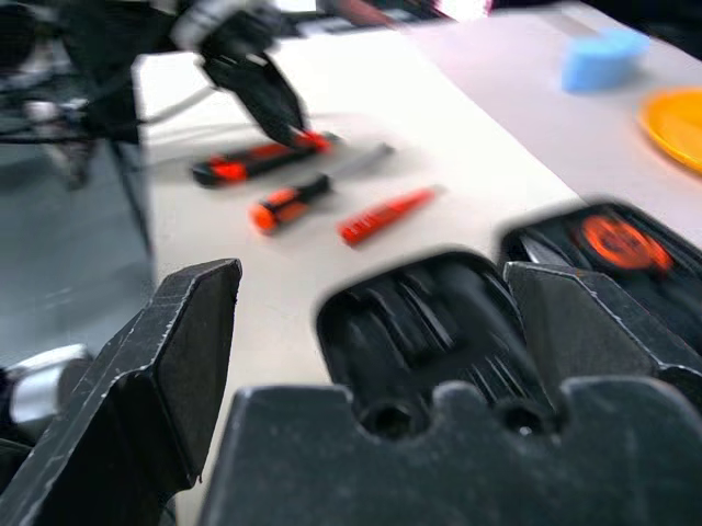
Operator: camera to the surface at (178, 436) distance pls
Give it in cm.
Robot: 6.3
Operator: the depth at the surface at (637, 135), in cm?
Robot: 45.2
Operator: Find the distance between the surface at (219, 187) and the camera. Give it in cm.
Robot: 40.4
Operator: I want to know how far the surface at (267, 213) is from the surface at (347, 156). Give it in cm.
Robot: 12.1
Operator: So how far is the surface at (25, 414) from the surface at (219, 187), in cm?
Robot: 24.7
